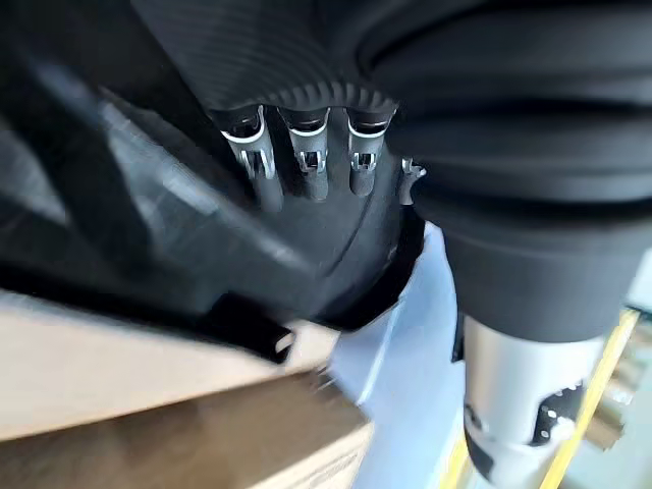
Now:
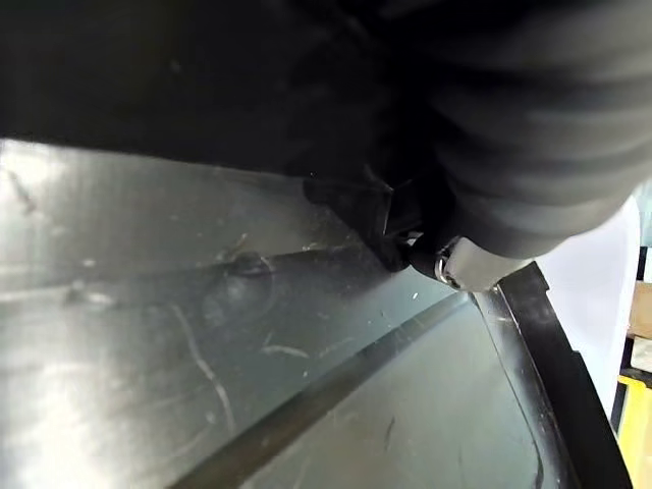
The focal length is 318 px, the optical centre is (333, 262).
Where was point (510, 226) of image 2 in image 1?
moved
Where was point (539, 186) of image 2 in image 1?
moved
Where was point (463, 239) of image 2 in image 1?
moved
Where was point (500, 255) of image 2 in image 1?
moved
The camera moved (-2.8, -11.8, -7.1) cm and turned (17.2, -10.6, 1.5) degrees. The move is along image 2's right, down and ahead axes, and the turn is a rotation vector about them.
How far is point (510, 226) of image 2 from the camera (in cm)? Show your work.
Same point in image 1: it moved, so can't triangulate
Depth by eye ≈ 7.4 cm
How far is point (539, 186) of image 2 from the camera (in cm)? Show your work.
Same point in image 1: it moved, so can't triangulate
Depth by eye ≈ 6.5 cm
